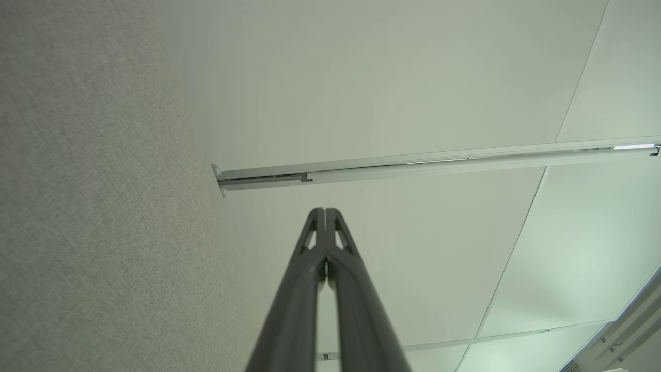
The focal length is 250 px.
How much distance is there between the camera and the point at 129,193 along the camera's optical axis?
0.202m

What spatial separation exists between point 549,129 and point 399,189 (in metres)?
0.498

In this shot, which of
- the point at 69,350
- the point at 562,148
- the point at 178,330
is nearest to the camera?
the point at 69,350

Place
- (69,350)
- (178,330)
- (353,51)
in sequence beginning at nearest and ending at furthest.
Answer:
(69,350) → (178,330) → (353,51)

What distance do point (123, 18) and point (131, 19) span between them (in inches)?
0.67

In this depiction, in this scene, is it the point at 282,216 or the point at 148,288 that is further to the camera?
the point at 282,216

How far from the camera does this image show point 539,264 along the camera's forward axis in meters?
1.064

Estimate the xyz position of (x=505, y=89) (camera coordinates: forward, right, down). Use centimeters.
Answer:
(68.5, 48.3, -30.1)

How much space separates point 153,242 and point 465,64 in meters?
0.765

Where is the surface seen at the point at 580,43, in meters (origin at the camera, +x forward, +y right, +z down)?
(0.631, 0.667, -0.413)

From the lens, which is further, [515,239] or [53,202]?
[515,239]

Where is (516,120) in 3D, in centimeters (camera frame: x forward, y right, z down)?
(73.6, 55.2, -23.2)

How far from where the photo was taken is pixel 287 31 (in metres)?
0.571

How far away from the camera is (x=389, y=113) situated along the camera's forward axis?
0.696 metres

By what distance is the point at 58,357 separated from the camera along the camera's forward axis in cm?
13.2

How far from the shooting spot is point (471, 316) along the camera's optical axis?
1.239m

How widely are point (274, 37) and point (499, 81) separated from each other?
59.9 centimetres

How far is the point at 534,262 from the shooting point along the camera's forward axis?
1.050m

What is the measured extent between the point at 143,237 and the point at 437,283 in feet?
3.670

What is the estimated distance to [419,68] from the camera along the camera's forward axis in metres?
0.640

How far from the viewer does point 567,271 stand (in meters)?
1.105

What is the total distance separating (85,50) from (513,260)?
4.351ft

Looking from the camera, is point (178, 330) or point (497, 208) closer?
point (178, 330)
